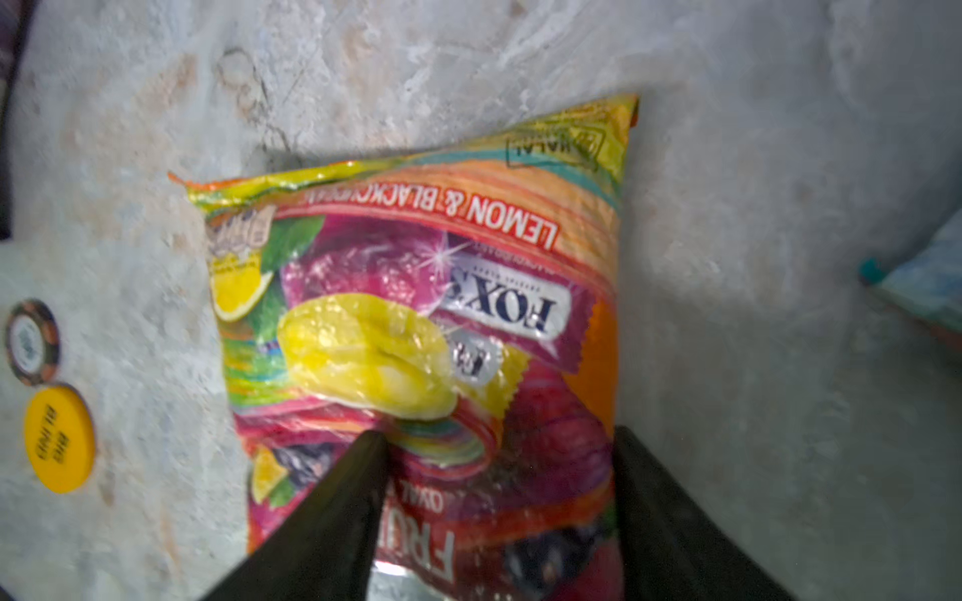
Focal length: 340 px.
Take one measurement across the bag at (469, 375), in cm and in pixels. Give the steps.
True span ≈ 10.4 cm
Opposite edges: (235, 420), (616, 348)
Span in the image = √((616 − 235)² + (420 − 348)²) = 388 px
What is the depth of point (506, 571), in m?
0.07
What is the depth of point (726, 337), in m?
0.09
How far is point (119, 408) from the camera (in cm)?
15.1
